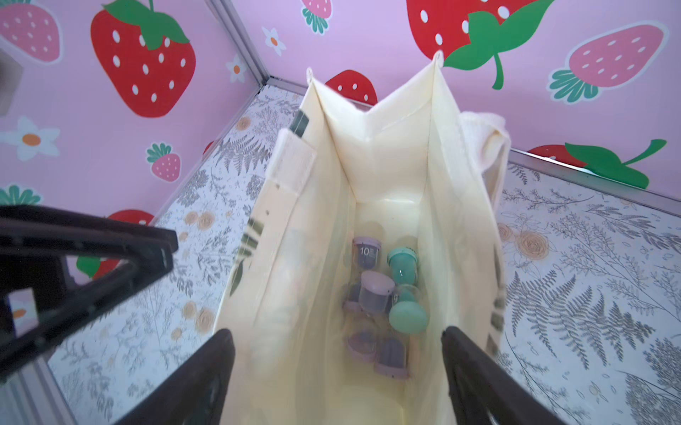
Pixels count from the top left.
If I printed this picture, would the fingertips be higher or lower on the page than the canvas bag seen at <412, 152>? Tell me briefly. In the picture, the fingertips appear lower than the canvas bag seen at <412, 152>.
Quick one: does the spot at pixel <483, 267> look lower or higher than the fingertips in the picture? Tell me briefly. The spot at pixel <483, 267> is higher in the picture.
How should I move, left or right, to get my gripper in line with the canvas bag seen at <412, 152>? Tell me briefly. The canvas bag seen at <412, 152> is positioned to the gripper's right.
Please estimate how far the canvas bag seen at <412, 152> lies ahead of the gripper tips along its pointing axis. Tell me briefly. The axial distance from the jaws to the canvas bag seen at <412, 152> is 16 cm.
